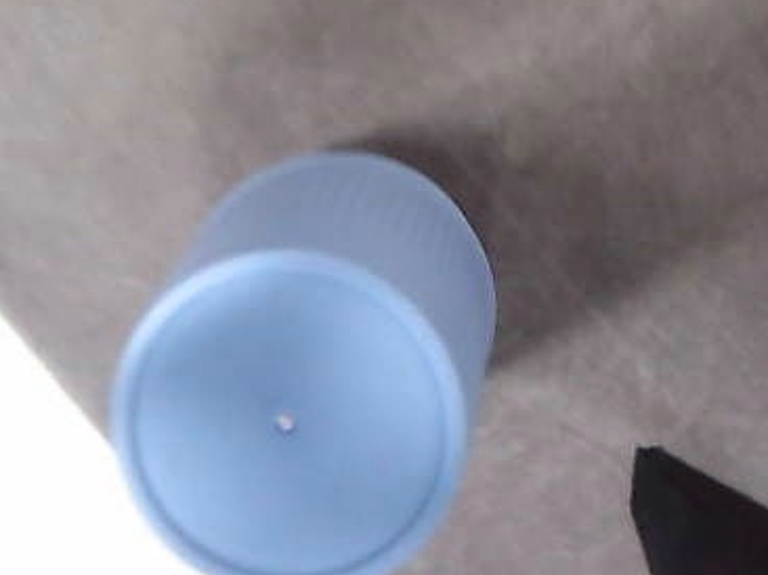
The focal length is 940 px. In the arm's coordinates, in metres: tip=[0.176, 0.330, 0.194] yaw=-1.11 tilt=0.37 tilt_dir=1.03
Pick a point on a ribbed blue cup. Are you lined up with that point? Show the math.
Ribbed blue cup: at (296, 393)
Going straight down, the gripper lands at: (322, 431)
Offset right in the image: about -0.005 m
Offset up in the image: about 0.006 m
Image right, in the arm's axes = (cos(yaw), sin(yaw)) = (cos(-1.11), sin(-1.11)) = (0.445, -0.896)
Image up, in the arm's axes = (-sin(yaw), cos(yaw)) = (0.896, 0.445)
Move = offset right * image right + offset up * image up = -0.005 * (0.445, -0.896) + 0.006 * (0.896, 0.445) = (0.003, 0.007) m
Target = tip + move = (0.176, 0.330) + (0.003, 0.007) = (0.179, 0.337) m
Length of the move = sqrt(0.003^2 + 0.007^2) = 0.008 m
Lined up (within 0.02 m)? 0.008 < 0.02, so yes
